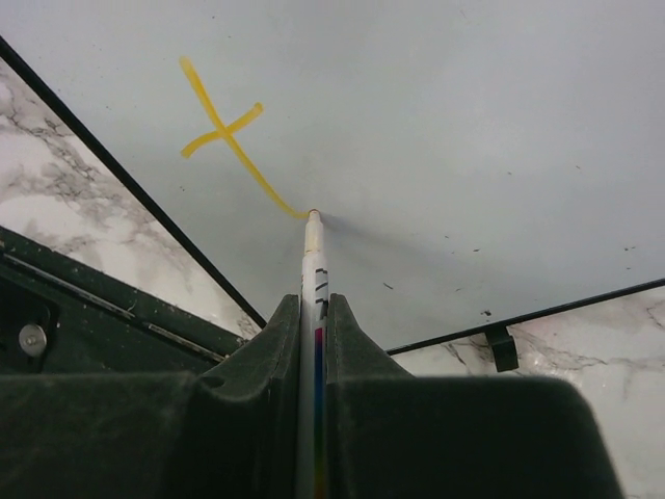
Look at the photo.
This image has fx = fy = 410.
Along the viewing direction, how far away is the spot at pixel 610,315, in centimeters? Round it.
24 centimeters
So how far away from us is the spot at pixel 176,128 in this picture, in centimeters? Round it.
15 centimeters
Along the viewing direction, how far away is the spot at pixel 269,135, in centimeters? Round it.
15 centimeters
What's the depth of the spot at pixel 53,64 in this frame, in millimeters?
132 millimeters
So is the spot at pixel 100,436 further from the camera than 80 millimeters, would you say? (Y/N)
N
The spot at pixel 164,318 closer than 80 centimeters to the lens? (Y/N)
Y
